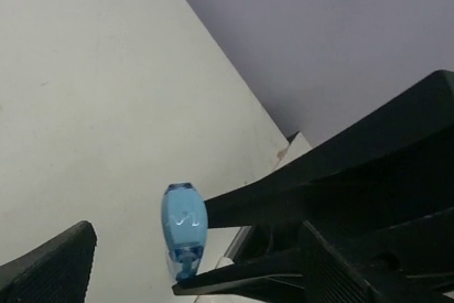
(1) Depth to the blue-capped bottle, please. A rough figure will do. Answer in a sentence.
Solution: Looking through the camera, the blue-capped bottle is about 16cm away.
